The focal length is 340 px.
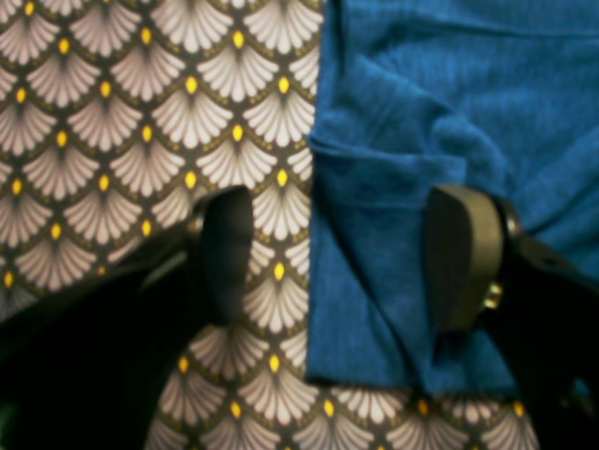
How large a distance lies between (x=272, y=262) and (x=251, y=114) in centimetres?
6.5

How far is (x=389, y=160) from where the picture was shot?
121mm

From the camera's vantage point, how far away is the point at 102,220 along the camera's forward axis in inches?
6.28

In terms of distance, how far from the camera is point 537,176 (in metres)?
0.122

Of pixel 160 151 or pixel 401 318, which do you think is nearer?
pixel 401 318

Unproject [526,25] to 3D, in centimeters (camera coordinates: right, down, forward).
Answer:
(9.2, -8.1, 12.6)

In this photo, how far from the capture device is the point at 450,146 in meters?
0.123

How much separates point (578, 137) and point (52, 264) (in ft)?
0.747

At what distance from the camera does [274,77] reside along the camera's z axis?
15.0 cm

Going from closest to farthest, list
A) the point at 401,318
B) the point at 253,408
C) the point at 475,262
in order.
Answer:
the point at 475,262 → the point at 401,318 → the point at 253,408

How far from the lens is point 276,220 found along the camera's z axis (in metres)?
0.150

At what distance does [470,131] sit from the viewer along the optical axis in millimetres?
122

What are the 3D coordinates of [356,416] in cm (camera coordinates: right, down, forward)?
(2.5, 8.4, 14.6)

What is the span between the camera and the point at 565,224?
11.9 cm

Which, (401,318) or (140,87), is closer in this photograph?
(401,318)

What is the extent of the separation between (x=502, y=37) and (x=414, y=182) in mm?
66

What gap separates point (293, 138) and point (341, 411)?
12.2cm

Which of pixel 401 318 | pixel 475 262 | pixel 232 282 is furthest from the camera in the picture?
pixel 401 318

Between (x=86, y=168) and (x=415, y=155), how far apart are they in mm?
141

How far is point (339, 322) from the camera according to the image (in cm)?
13.7

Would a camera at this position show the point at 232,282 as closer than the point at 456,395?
Yes

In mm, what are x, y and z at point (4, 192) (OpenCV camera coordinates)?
(-130, -14, 166)

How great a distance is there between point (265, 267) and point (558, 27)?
0.514 feet
